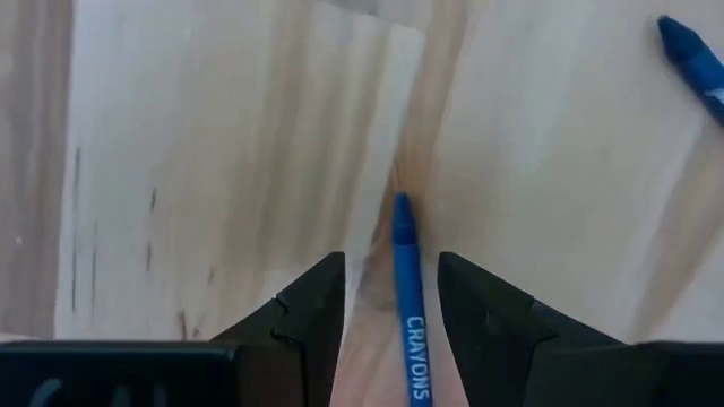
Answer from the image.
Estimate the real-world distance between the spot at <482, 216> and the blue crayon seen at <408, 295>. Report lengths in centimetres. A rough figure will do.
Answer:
3 cm
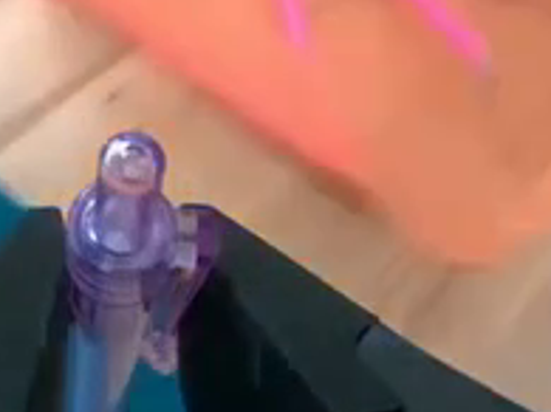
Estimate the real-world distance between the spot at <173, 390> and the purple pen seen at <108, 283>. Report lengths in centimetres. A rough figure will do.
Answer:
21 cm
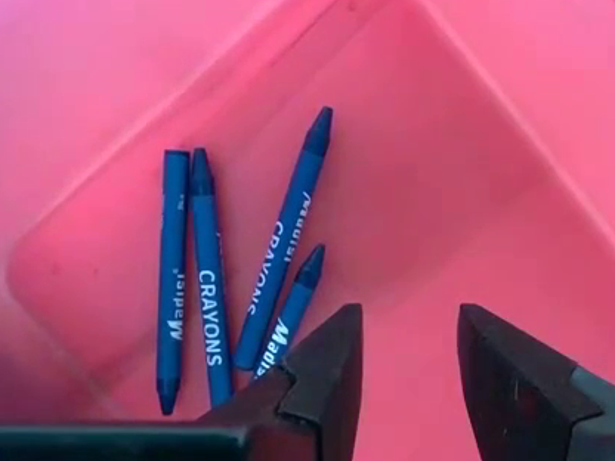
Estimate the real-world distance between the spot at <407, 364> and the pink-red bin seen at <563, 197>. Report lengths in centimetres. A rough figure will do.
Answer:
8 cm
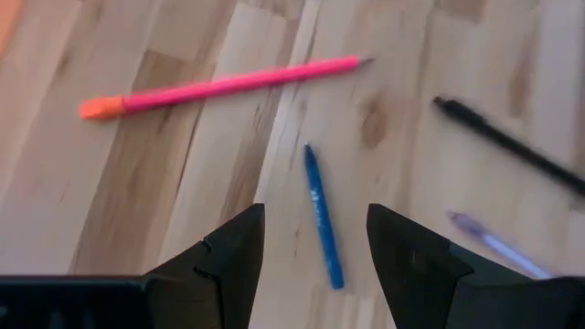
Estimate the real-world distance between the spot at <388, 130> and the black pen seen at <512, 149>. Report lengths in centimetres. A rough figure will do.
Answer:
9 cm
